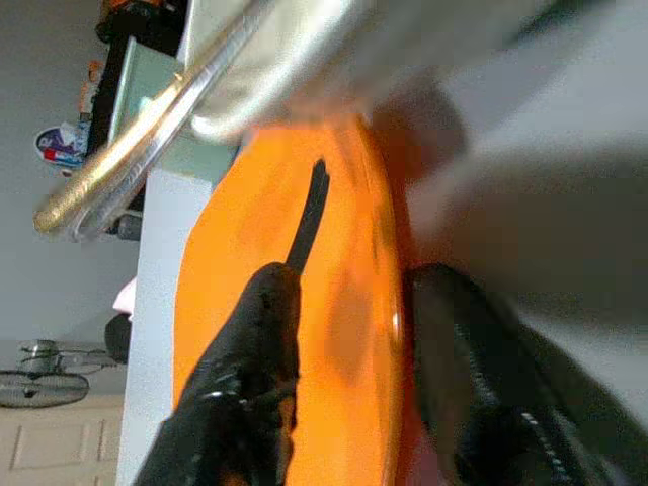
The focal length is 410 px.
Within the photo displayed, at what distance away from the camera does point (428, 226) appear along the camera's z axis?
103 millimetres

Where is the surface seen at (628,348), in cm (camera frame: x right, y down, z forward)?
(5.1, 1.8, 6.8)

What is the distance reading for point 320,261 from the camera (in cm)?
16.0

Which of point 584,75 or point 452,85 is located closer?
point 584,75

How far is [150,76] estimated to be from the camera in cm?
26.7

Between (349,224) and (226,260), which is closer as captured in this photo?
(349,224)

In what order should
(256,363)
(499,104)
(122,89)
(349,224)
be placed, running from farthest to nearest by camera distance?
(122,89) > (349,224) > (499,104) > (256,363)

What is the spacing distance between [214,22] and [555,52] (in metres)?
0.100

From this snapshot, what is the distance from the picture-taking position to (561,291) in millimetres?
77

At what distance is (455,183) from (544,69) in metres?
0.030

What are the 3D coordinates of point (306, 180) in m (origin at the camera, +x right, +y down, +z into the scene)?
(-0.008, -0.025, 0.179)

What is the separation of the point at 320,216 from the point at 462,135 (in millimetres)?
73

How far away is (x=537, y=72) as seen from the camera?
0.085 meters

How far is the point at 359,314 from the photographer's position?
12.5cm

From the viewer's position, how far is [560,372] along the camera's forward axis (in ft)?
0.247

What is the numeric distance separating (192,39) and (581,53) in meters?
0.108

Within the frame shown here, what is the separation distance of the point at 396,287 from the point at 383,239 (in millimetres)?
13

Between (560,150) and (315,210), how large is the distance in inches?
3.83

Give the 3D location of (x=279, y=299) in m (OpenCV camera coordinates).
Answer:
(-0.009, 0.012, 0.084)

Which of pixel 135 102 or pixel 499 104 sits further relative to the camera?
pixel 135 102

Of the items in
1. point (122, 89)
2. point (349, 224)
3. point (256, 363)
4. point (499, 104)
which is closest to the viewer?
point (256, 363)

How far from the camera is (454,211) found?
9.8 centimetres

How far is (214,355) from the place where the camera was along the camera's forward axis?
7.0cm
